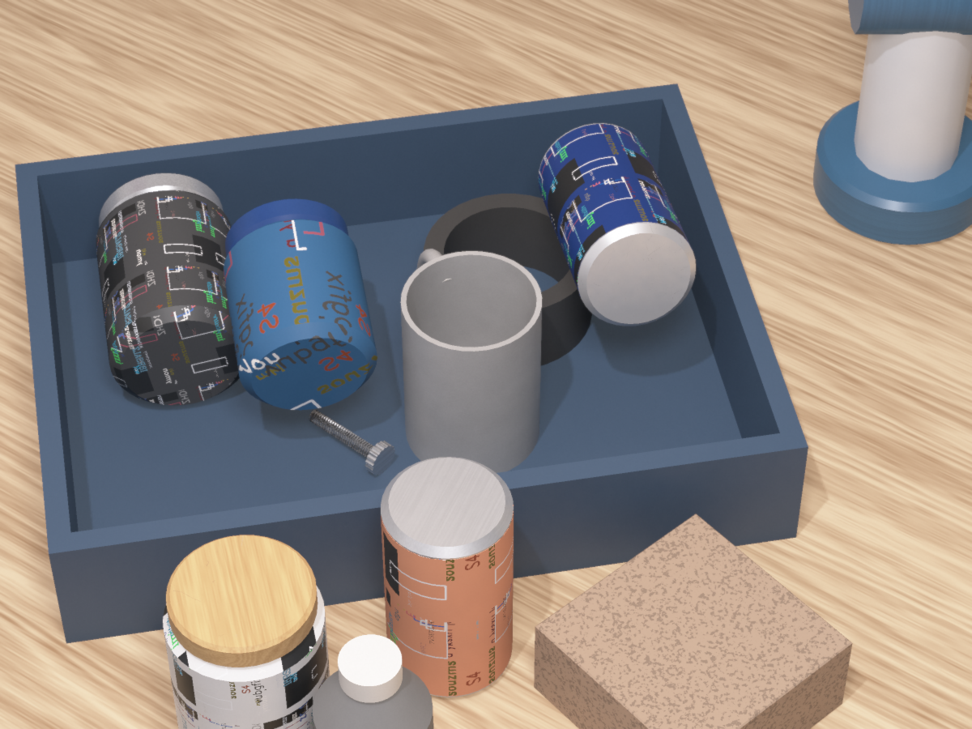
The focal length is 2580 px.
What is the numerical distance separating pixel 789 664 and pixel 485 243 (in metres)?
0.369

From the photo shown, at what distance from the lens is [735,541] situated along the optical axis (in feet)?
4.633

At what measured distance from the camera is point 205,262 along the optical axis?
57.44 inches

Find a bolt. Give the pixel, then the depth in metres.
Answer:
(373, 453), 1.435 metres

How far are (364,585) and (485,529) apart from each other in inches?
5.41

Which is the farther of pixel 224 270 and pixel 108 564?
pixel 224 270

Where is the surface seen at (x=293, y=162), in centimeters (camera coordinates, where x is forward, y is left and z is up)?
(154.1, 11.5, 12.1)

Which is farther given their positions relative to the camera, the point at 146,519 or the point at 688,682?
the point at 146,519

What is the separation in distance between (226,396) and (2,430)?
12.9 centimetres

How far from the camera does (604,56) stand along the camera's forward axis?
5.585ft

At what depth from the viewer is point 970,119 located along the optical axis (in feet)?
5.285

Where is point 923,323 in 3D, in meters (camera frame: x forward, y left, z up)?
(1.533, -0.260, 0.024)

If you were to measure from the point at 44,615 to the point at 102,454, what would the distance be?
0.114 meters

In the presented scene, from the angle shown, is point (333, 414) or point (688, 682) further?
point (333, 414)

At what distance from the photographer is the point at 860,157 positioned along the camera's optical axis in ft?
5.179

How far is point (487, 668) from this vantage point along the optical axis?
133.4 centimetres

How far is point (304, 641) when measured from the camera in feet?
4.024

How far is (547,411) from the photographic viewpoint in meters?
1.481
